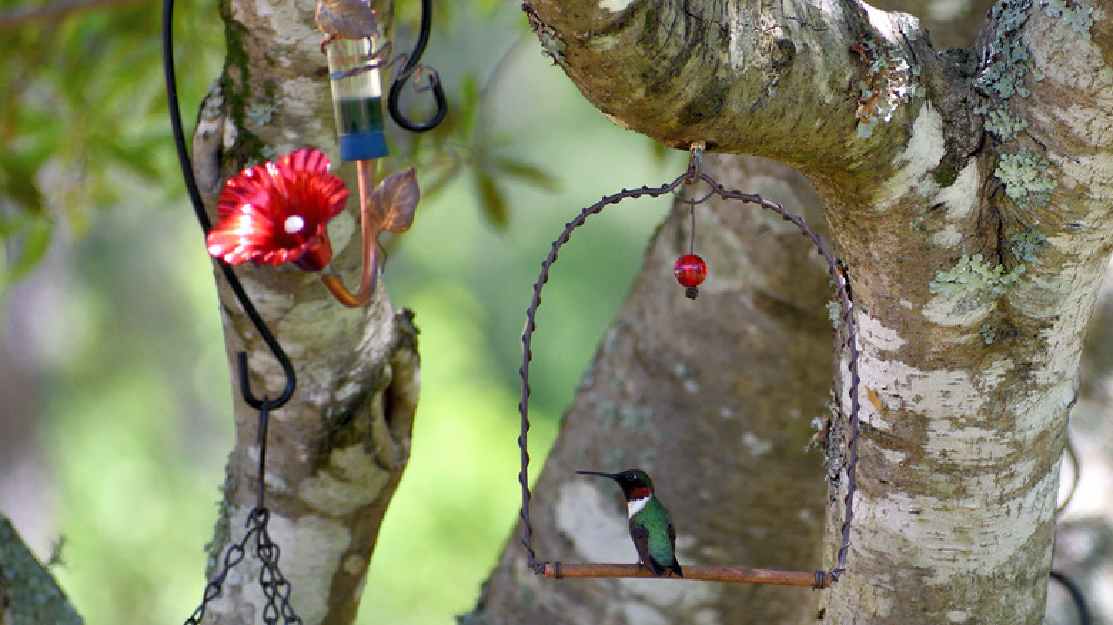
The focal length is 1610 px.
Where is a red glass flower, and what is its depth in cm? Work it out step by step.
Pixel: (278, 213)
Edge pixels: (209, 251), (341, 180)
Size in pixels = √((341 - 209)² + (251 - 180)²) = 150 px
True size ≈ 6.5 cm
Depth = focal length × true size / size in pixels = 1610 × 6.5 / 150 = 69.8 cm
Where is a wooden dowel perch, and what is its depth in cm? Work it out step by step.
Pixel: (692, 574)
Edge pixels: (544, 571), (829, 580)
Size in pixels = √((829 - 544)² + (580 - 571)²) = 285 px
True size ≈ 12.7 cm
Depth = focal length × true size / size in pixels = 1610 × 12.7 / 285 = 71.7 cm
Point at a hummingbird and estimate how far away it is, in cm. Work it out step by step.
Pixel: (647, 521)
Edge pixels: (622, 471), (678, 577)
Size in pixels = √((678 - 622)² + (577 - 471)²) = 120 px
True size ≈ 5.7 cm
Depth = focal length × true size / size in pixels = 1610 × 5.7 / 120 = 76.5 cm
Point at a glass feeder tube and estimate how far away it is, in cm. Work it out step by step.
Pixel: (357, 99)
Edge pixels: (347, 39), (364, 159)
Size in pixels = √((364 - 347)² + (159 - 39)²) = 121 px
True size ≈ 5.5 cm
Depth = focal length × true size / size in pixels = 1610 × 5.5 / 121 = 73.2 cm
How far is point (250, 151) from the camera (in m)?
0.861
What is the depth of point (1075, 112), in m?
0.702
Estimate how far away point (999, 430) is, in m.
0.752
